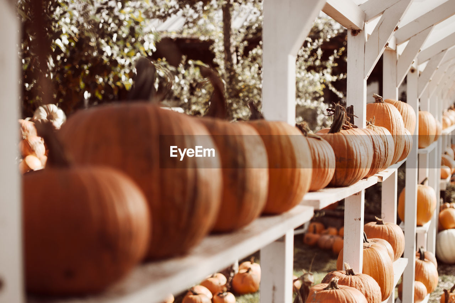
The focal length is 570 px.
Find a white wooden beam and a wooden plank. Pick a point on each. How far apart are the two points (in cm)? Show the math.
White wooden beam: at (410, 54), depth ≈ 362.9 cm
Wooden plank: at (336, 194), depth ≈ 212.3 cm
Gap across the image ≈ 108.4 cm
Depth gap = 362.9 - 212.3 = 150.6 cm
Straight-line distance = √(gap across the image² + depth gap²) = √(108.4² + 150.6²) = 185.6 cm
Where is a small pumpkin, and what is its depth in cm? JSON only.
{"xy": [386, 234], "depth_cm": 355.3}
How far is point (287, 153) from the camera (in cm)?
184.2
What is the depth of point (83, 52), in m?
4.27
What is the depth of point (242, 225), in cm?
167.8
